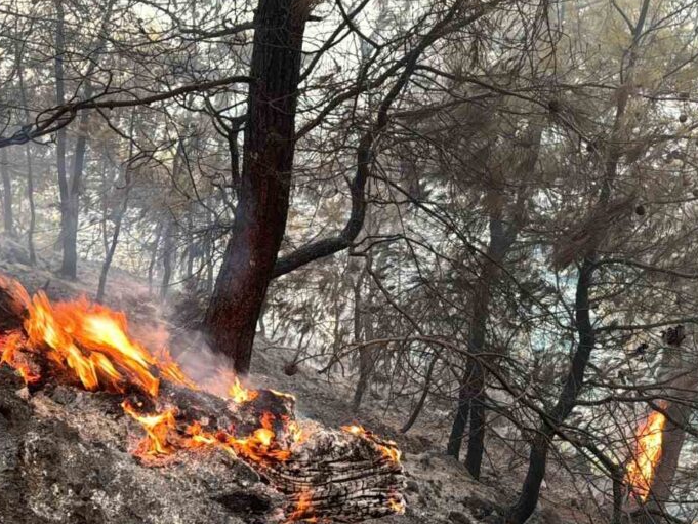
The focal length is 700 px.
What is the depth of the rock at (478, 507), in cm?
657.8
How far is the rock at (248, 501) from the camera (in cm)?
407.0
